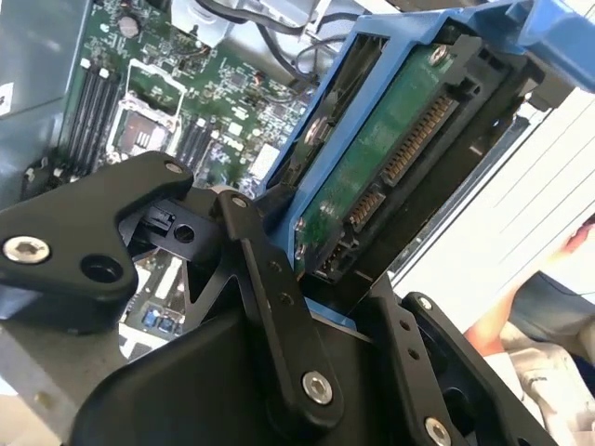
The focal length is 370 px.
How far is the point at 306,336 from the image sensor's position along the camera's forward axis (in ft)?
0.246

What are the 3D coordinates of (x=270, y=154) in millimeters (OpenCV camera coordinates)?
(-33, -86, 478)

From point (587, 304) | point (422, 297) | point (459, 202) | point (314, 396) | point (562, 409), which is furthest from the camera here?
point (587, 304)

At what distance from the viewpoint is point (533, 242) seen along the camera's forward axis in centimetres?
59.3

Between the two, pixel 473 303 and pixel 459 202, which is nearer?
pixel 459 202

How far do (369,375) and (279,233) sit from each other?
62 mm

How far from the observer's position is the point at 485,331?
0.813 metres

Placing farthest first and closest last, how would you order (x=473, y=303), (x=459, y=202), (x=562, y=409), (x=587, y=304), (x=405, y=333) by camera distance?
(x=587, y=304) > (x=562, y=409) > (x=473, y=303) > (x=459, y=202) > (x=405, y=333)

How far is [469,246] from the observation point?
1.928 feet

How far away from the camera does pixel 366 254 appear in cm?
10.7

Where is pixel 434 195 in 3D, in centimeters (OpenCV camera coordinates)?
(3.7, -0.7, 9.7)

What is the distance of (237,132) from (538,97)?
1.050 feet

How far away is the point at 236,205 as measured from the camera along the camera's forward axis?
11.0 centimetres

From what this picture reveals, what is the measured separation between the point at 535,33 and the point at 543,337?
1183mm

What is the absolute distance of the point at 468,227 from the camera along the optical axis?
0.567 metres

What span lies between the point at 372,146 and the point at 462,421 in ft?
0.255

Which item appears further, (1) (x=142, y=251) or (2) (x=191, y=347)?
(1) (x=142, y=251)

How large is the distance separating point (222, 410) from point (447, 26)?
0.106 m

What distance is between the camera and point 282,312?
7.7 cm

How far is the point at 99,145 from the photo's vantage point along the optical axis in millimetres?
472

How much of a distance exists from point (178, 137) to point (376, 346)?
0.431 m

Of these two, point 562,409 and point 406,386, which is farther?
point 562,409

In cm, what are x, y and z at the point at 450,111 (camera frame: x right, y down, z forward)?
(3.8, -2.7, 9.0)
